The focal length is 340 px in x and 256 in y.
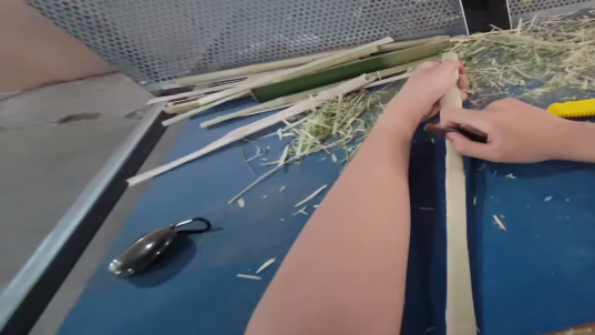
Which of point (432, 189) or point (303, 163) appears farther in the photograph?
point (303, 163)

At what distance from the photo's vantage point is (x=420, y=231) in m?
0.326

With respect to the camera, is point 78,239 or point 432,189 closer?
point 432,189

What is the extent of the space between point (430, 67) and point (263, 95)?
0.297 meters

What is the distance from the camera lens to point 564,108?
0.321m

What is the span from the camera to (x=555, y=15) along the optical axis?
0.466 metres

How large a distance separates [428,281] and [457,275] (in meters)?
0.029

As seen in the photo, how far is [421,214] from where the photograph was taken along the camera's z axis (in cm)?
33.7

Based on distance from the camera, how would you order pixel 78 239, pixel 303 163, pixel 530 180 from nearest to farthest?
pixel 530 180 → pixel 303 163 → pixel 78 239

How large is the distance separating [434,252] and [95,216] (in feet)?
1.564

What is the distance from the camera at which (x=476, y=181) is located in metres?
0.329

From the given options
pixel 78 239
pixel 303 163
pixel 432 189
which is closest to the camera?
pixel 432 189

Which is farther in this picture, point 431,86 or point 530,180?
point 431,86

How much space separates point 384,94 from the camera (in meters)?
0.496

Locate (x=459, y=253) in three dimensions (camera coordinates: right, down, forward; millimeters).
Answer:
(129, 100, 279)

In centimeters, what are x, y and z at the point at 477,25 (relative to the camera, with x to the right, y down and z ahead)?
(28.1, -31.5, 48.4)

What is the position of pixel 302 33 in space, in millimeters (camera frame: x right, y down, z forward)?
(2, -314, 622)

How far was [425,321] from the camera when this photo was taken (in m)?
0.274

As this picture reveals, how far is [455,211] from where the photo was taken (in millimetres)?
303

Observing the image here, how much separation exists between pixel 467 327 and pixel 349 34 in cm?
59.3

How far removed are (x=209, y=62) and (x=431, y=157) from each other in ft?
1.708

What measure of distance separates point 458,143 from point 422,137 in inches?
3.72

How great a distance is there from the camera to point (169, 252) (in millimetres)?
452
